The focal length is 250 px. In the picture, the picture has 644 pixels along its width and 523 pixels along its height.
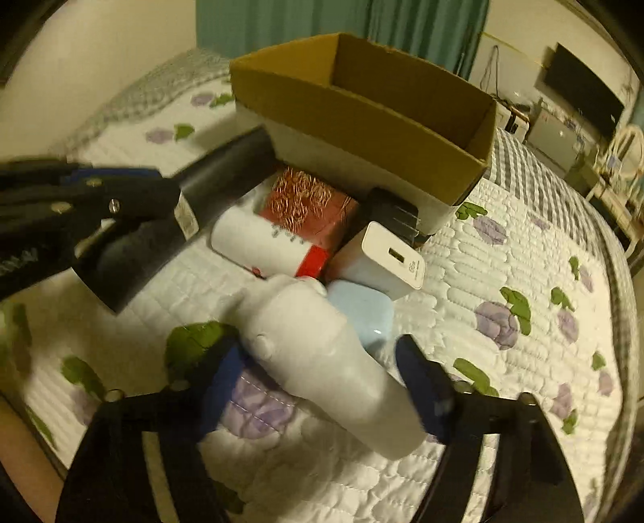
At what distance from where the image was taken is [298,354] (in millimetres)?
90

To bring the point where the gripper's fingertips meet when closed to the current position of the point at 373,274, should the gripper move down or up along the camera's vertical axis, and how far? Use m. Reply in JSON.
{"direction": "up", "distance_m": 0.034}

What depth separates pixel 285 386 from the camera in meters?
0.09

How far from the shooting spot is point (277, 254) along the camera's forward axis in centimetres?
15.4

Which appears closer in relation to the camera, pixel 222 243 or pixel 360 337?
pixel 360 337

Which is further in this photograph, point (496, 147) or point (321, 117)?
point (496, 147)

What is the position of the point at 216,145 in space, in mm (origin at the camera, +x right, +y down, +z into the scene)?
(-120, -144, 241)

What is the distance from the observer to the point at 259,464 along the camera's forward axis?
8.8 centimetres

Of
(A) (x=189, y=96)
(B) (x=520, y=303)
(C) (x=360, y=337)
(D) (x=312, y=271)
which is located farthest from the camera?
(A) (x=189, y=96)

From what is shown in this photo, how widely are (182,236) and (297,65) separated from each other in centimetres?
23.7

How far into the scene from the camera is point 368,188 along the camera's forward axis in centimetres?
18.5

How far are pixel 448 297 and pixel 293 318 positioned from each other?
14.6 centimetres

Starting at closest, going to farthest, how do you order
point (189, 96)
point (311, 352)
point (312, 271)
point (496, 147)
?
point (311, 352)
point (312, 271)
point (189, 96)
point (496, 147)

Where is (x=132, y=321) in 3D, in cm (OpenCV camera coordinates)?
(-10.7, 2.9, 10.9)

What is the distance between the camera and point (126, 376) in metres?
0.09

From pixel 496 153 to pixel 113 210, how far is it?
464 millimetres

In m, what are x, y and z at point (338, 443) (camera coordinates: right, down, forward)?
(0.008, 0.082, 0.096)

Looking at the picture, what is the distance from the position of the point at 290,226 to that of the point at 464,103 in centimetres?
26.1

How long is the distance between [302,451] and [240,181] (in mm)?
158

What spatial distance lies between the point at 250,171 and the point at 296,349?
0.12m

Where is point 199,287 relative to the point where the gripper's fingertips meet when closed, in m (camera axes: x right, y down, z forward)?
(-0.072, -0.027, 0.003)

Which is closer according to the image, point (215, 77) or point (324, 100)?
point (324, 100)

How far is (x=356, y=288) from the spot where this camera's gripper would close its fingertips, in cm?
3.8

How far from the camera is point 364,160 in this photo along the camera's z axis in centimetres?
16.5

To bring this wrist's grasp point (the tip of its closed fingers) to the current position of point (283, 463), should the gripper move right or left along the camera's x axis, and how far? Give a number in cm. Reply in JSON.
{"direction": "left", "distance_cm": 1.9}

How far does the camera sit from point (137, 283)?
10.9cm

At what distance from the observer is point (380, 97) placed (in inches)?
10.76
